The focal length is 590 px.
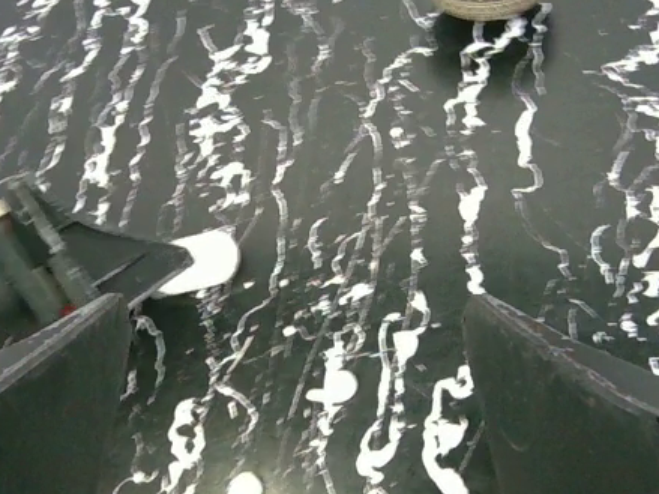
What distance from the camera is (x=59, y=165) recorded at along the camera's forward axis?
20.54 inches

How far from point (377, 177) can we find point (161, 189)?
0.181 metres

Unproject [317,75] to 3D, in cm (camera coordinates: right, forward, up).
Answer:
(-1.1, 49.7, 14.6)

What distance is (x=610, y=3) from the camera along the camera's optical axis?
1.513 feet

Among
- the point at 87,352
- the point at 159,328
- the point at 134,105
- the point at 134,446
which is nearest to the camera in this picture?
the point at 87,352

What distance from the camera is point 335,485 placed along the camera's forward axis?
363mm

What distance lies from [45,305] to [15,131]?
1.002 ft

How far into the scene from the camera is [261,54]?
1.708ft

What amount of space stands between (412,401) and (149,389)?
0.184 m

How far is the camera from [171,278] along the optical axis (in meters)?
0.382

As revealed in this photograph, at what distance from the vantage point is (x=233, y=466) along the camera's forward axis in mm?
381

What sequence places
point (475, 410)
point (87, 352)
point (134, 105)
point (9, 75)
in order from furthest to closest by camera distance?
point (9, 75) → point (134, 105) → point (475, 410) → point (87, 352)

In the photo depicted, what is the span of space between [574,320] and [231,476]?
9.34 inches

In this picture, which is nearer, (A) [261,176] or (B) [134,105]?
(A) [261,176]

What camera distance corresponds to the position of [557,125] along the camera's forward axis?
1.405 feet

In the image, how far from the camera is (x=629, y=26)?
449mm

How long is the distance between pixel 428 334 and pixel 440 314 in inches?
0.60

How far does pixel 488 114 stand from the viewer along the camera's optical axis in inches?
17.50

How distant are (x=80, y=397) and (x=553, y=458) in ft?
0.292

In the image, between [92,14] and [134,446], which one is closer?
[134,446]

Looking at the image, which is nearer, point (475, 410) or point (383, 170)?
point (475, 410)

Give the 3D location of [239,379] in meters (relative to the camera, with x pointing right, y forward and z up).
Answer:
(-0.062, 0.404, -0.090)

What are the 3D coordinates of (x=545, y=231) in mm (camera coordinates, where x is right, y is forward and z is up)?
(143, 398, 10)
